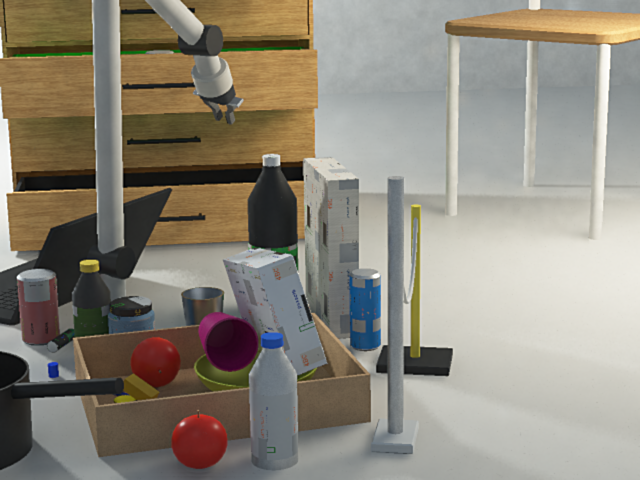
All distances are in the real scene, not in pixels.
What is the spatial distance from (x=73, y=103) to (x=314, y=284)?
2.530 feet

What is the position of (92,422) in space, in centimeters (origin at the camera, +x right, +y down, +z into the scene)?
(-32.5, 26.1, 184.5)

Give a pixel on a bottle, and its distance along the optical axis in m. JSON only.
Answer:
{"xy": [273, 407], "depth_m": 1.729}

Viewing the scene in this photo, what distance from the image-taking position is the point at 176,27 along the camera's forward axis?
2.34 metres

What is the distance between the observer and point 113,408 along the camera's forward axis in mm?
1789

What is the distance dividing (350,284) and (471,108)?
2521 mm

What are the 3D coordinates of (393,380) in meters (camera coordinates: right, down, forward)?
(0.103, 0.197, 1.806)

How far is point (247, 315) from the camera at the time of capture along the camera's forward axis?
202.2 centimetres

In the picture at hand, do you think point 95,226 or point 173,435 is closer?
point 173,435

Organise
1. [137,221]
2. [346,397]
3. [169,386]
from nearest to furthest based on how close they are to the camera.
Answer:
1. [346,397]
2. [169,386]
3. [137,221]

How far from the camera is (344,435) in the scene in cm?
186.2

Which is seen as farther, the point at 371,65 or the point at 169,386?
the point at 371,65

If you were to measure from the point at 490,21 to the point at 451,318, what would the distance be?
2.999ft

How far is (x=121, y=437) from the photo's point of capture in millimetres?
1803

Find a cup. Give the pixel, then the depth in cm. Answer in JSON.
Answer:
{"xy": [228, 341], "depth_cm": 208.1}

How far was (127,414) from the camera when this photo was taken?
179.7 centimetres

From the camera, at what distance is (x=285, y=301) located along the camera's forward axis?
188.3 centimetres

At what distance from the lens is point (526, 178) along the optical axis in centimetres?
338.3

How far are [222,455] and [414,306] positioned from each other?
1.600 feet
